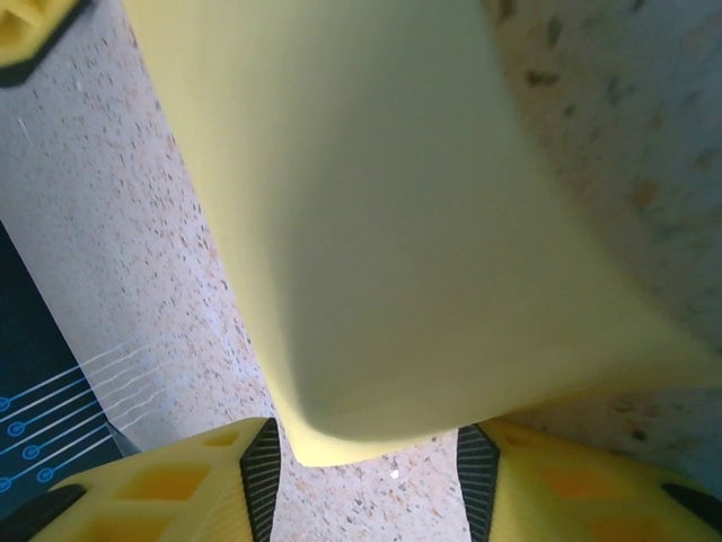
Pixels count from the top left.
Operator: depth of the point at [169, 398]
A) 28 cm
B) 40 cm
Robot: A) 28 cm
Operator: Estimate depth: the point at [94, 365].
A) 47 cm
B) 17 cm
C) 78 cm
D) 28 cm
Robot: A) 47 cm
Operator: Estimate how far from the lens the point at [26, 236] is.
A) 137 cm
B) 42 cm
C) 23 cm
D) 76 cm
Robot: B) 42 cm
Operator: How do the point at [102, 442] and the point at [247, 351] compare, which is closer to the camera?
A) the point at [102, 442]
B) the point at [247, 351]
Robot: B) the point at [247, 351]
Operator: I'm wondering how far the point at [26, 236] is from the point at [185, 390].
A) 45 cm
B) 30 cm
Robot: B) 30 cm
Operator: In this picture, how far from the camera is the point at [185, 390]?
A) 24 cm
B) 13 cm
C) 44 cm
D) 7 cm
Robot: A) 24 cm
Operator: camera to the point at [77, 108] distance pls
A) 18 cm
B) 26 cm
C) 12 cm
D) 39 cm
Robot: A) 18 cm
